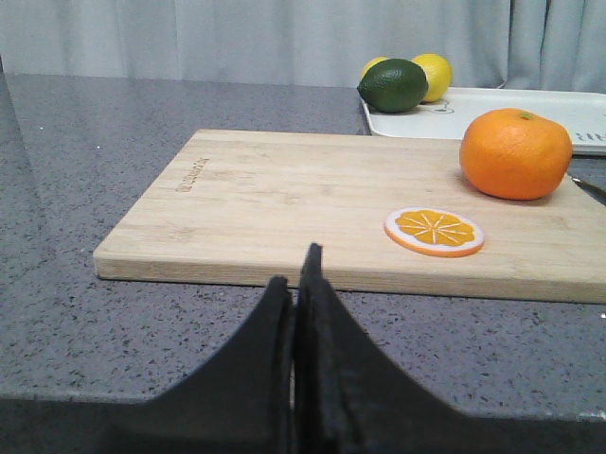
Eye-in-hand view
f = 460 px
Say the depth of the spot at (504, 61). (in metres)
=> Depth: 0.733 metres.
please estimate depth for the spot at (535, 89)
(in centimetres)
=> Close to 75.7 centimetres.
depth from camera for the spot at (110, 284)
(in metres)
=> 0.257 metres from the camera.
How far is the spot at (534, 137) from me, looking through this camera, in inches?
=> Around 12.3 inches.
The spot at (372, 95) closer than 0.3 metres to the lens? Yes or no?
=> no
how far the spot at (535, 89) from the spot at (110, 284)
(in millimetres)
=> I'd say 732 millimetres.
